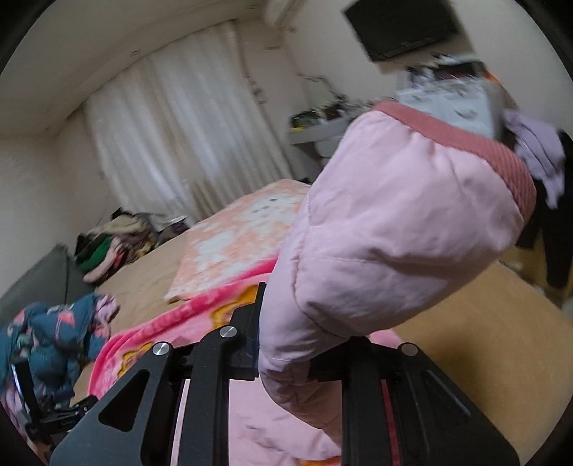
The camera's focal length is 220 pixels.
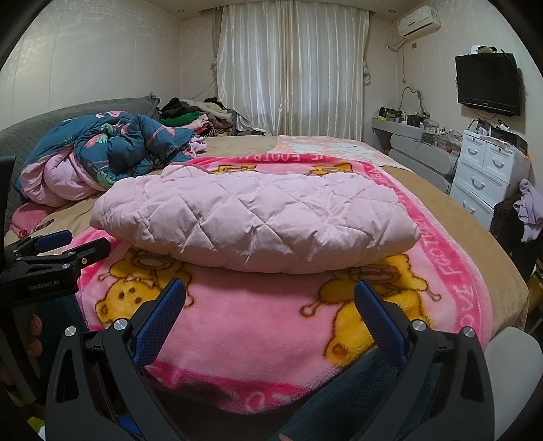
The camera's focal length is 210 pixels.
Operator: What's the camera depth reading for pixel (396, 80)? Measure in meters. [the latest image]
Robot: 2.14 metres
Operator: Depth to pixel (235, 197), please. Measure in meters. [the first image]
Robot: 2.62 metres
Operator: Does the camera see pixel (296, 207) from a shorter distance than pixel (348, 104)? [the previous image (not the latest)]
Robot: Yes
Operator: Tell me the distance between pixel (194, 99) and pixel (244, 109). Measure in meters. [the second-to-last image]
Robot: 0.62 metres
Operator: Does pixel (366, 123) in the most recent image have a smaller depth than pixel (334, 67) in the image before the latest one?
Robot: No
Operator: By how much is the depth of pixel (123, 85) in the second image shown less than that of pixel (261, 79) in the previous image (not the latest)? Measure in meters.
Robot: 0.78 metres
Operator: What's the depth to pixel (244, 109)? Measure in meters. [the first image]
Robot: 2.28 metres
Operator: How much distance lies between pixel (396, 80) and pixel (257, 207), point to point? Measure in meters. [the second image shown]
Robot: 3.39 metres
